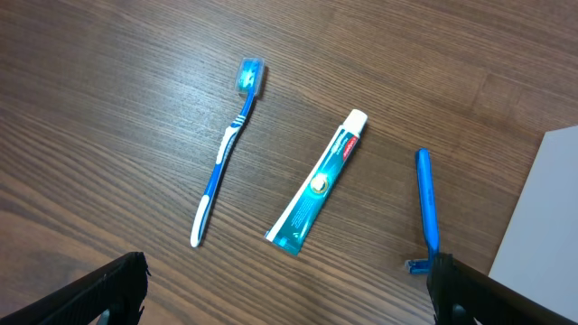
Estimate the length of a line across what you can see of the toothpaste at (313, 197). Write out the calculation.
Actual size ≈ 14.1 cm
Edge pixels: (280, 246), (367, 118)
Size in pixels = √((367 - 280)² + (246 - 118)²) = 155 px
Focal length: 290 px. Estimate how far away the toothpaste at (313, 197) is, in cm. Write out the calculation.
Distance = focal length × actual size / size in pixels = 290 × 14.1 / 155 = 26.4 cm
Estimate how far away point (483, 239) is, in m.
0.27
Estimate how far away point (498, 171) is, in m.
0.28
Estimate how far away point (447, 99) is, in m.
0.28
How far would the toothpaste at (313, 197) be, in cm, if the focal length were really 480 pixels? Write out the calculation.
Distance = focal length × actual size / size in pixels = 480 × 14.1 / 155 = 43.7 cm
